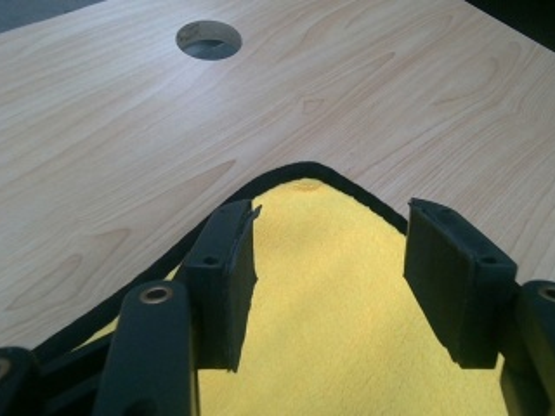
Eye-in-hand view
Does the cloth at (323, 345) sit beyond the 8 cm mark from the camera? True or false? -> True.
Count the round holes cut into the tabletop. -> One hole
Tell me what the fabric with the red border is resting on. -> Its border is black; it's on a wood-grain tabletop.
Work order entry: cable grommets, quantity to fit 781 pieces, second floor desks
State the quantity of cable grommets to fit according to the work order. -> The work order calls for 781 pieces.
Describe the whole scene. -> A yellow fabric piece with a black border lies on a light wood-grain tabletop, with one rounded corner pointing away from the camera. Two dark gripper fingers reach in from the bottom of the view, one on either side of the fabric. A round hole is cut into the tabletop near the top of the photo.
